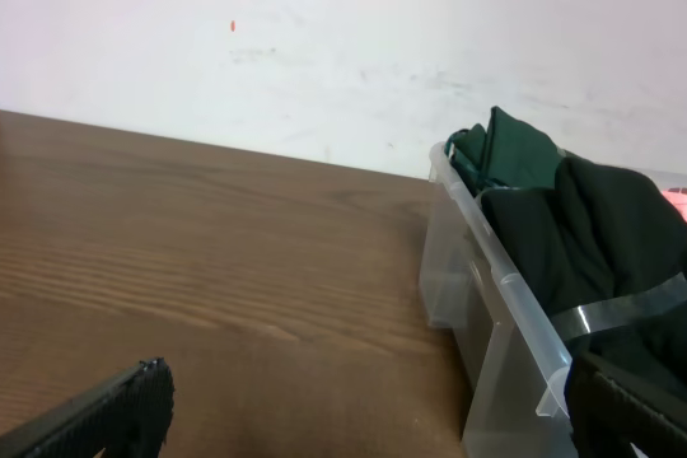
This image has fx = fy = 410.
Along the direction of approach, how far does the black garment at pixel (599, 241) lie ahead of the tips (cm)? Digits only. 10.3
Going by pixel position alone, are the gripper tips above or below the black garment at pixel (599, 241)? below
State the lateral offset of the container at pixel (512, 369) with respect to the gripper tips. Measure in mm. 77 right
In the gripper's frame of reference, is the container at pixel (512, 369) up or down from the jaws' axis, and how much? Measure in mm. 81 down
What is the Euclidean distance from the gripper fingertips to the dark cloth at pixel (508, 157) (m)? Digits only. 0.241
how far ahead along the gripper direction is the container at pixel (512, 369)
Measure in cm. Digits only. 8.4
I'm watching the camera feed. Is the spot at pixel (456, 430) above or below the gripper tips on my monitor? below
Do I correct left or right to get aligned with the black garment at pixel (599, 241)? right
